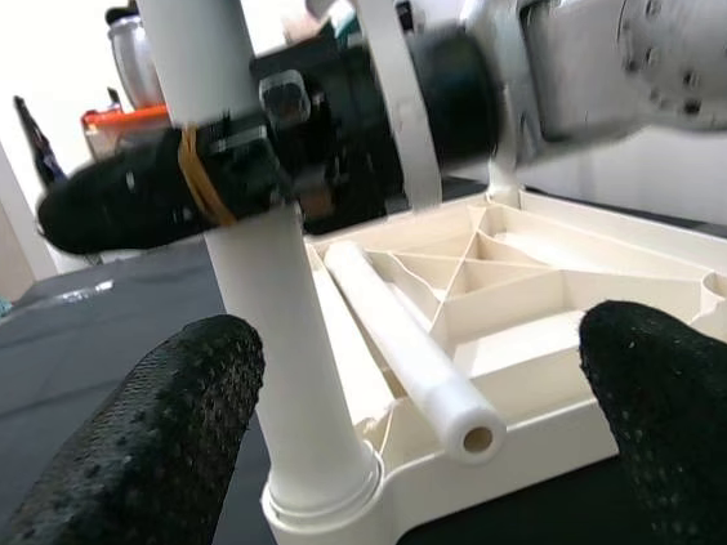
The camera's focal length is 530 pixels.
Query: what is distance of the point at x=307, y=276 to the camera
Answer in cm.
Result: 21.1 centimetres.
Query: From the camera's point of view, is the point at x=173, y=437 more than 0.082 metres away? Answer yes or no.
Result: No.
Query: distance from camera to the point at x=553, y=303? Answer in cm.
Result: 40.5 centimetres.
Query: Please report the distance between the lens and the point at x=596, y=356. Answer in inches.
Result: 3.6 inches.
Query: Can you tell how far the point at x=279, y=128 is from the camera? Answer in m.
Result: 0.152 metres.
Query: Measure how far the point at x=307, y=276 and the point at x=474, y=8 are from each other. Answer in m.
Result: 0.112 metres.
